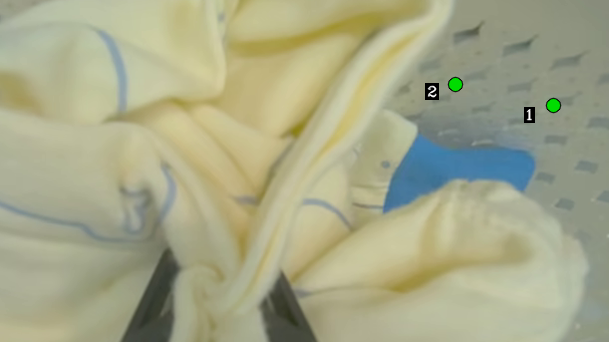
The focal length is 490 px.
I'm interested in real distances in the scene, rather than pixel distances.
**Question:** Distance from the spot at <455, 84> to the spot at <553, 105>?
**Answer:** 25 mm

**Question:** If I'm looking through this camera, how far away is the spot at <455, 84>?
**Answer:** 134 mm

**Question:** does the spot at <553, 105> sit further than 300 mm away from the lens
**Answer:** no

